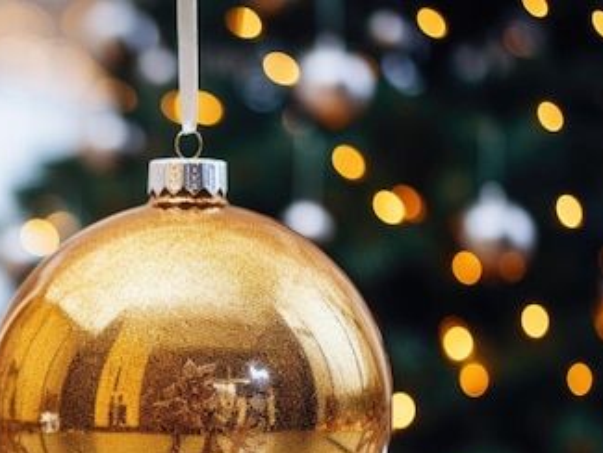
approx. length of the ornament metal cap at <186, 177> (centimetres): 1.6
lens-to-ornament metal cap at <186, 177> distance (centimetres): 42.9
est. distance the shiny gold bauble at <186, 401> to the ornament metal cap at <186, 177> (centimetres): 5.4
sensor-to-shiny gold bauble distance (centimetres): 39.9
